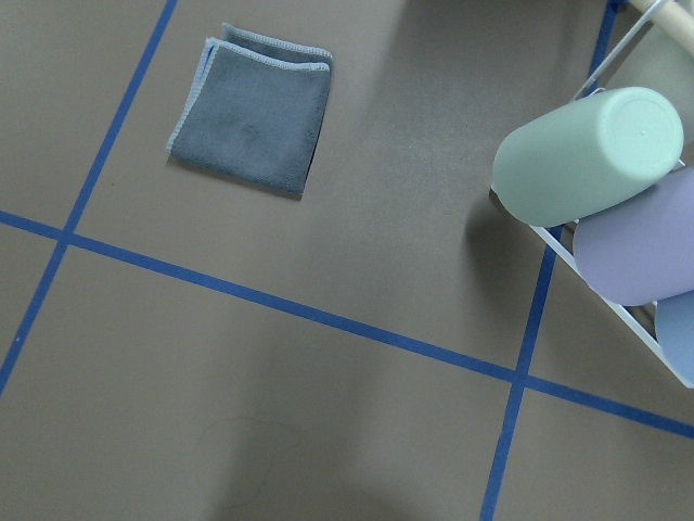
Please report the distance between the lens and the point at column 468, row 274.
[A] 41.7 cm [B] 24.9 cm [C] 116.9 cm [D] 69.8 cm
A

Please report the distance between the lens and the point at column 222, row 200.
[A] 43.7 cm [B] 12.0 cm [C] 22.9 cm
A

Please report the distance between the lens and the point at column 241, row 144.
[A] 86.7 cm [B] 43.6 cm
B

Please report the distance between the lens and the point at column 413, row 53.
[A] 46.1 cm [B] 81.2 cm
A

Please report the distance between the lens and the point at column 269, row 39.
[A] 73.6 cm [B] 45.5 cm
B

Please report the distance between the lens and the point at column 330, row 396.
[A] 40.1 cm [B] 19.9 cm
A

